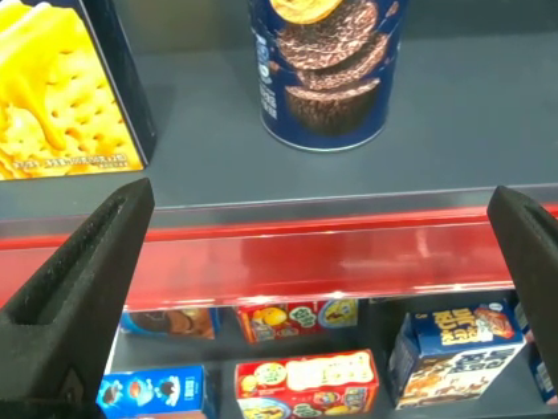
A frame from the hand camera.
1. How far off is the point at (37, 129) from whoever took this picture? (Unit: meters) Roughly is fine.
0.19
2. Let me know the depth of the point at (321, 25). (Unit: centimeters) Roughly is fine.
16
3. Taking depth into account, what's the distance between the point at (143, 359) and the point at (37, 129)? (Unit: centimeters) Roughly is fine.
41
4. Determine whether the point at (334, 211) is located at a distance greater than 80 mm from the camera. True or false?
True
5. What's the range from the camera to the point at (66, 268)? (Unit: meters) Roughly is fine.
0.09
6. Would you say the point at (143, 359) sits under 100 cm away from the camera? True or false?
True
